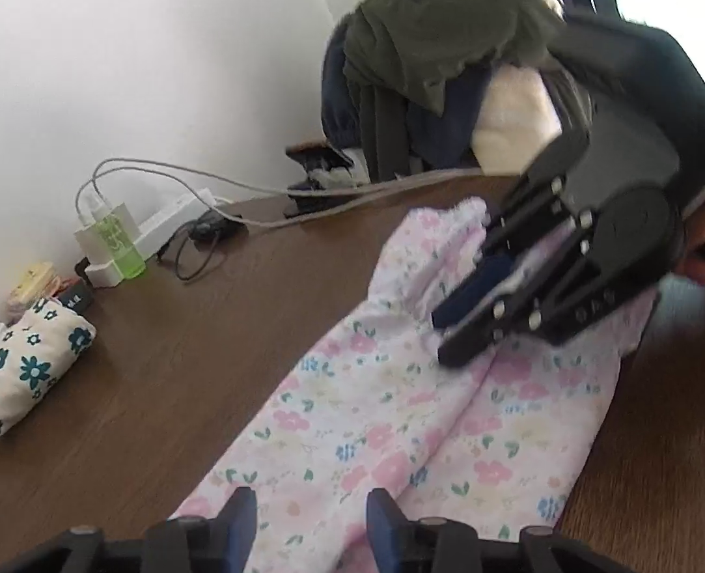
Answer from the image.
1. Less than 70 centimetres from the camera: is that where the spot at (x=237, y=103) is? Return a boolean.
False
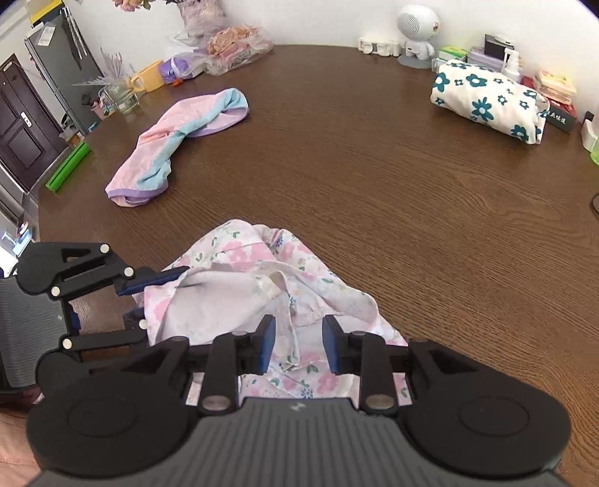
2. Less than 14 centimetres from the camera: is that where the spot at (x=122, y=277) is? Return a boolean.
False
